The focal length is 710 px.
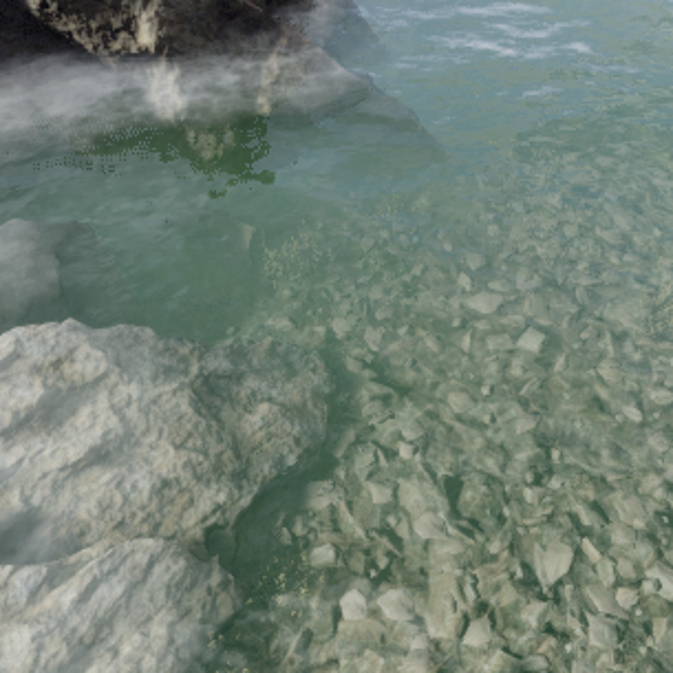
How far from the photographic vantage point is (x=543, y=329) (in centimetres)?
448

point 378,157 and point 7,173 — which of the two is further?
point 378,157

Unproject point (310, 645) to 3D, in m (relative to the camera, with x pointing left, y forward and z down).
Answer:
(0.07, 3.65, 1.35)

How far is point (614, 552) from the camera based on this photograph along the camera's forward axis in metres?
3.59

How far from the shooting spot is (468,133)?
620 centimetres

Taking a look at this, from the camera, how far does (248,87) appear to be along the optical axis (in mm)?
5118

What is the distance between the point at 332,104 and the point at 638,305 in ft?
9.18

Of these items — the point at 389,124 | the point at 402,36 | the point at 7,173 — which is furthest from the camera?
the point at 402,36

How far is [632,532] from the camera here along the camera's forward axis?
11.8 feet

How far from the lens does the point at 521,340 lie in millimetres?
4537

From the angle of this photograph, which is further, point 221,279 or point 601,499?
point 221,279

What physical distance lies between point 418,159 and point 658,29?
13.0ft

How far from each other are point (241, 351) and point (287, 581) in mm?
1268

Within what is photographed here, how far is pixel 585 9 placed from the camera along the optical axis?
25.7 ft

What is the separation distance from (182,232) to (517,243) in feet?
8.29

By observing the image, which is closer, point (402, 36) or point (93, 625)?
point (93, 625)

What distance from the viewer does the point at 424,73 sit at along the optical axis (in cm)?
703

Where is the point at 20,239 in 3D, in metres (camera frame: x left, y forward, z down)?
(1.80, 4.57, -0.63)

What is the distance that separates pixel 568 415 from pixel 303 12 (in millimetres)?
3671

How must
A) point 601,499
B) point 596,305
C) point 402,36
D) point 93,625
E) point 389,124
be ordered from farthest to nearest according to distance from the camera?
point 402,36 > point 389,124 > point 596,305 > point 601,499 > point 93,625

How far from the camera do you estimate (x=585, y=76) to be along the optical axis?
21.9ft

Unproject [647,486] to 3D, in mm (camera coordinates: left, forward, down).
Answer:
(-1682, 3777, 798)

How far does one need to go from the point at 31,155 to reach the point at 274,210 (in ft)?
5.63
